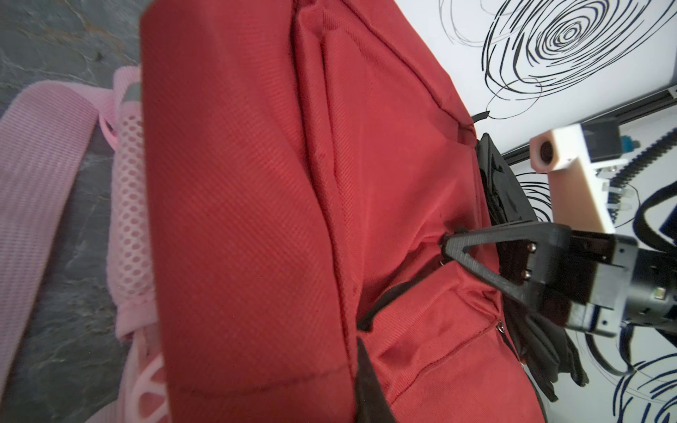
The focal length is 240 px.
Lining up the fingers on the red fabric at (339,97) means moving them zero centimetres to the right and eight centimetres up.
Ignoring sideways offset, the red fabric is ahead of the fingertips along the approach axis by six centimetres.
